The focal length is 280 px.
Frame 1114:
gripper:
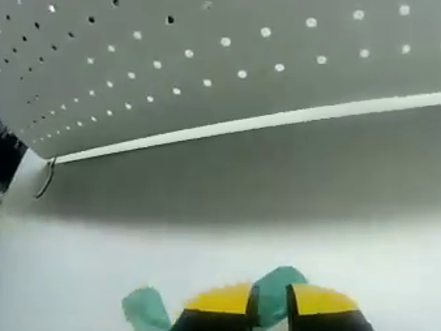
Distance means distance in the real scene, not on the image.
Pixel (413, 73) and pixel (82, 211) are 31 centimetres apart.
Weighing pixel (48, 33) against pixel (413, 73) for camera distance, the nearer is pixel (413, 73).
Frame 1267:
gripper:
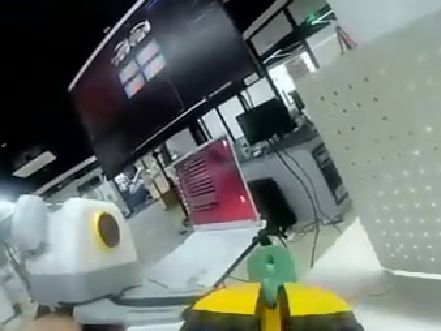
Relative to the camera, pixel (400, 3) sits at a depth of 184 centimetres.
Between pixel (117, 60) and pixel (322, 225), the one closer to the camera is pixel (117, 60).
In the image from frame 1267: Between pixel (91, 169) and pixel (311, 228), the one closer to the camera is pixel (311, 228).
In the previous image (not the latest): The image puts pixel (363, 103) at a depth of 17 centimetres.
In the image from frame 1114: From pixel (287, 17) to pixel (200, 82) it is 8 centimetres.
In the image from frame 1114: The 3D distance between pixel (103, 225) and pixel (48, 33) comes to 17 centimetres.
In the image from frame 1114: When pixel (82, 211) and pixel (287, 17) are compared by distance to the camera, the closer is pixel (287, 17).
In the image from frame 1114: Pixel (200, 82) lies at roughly 18 centimetres from the camera.
